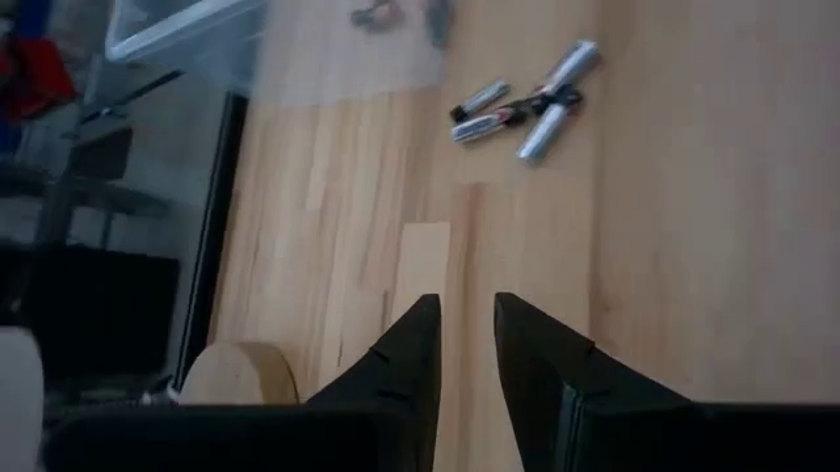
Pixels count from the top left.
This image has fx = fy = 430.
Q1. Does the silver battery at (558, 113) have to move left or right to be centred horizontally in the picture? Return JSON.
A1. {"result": "left"}

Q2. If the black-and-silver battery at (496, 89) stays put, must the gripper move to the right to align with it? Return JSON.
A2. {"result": true}

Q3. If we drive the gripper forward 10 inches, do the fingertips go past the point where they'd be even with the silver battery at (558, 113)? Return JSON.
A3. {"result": true}

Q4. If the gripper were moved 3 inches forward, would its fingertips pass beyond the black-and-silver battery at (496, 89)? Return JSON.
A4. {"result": false}

